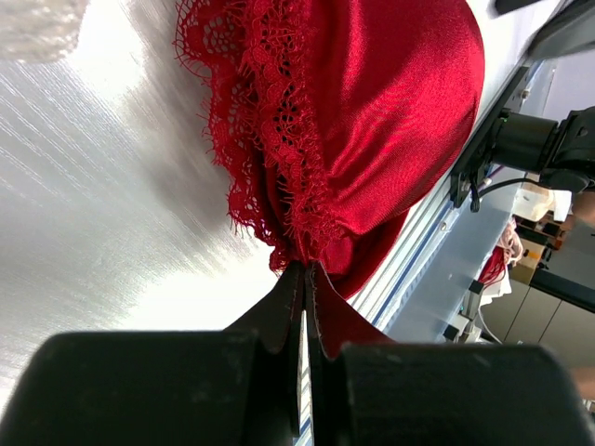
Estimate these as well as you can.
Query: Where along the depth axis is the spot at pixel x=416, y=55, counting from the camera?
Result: The image puts the spot at pixel x=416, y=55 at a depth of 5.0 in.
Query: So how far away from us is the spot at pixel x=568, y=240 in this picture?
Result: The distance between the camera and the spot at pixel x=568, y=240 comes out to 159.2 in.
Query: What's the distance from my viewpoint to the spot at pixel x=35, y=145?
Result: The spot at pixel x=35, y=145 is at a depth of 3.7 in.
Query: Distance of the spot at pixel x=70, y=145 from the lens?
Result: The estimated depth of the spot at pixel x=70, y=145 from the camera is 3.9 in.
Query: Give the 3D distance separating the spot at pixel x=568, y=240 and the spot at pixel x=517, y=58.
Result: From the spot at pixel x=568, y=240 to the spot at pixel x=517, y=58 it is 179.1 in.
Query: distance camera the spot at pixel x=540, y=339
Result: Along the camera's viewing axis, the spot at pixel x=540, y=339 is 156.6 in out.
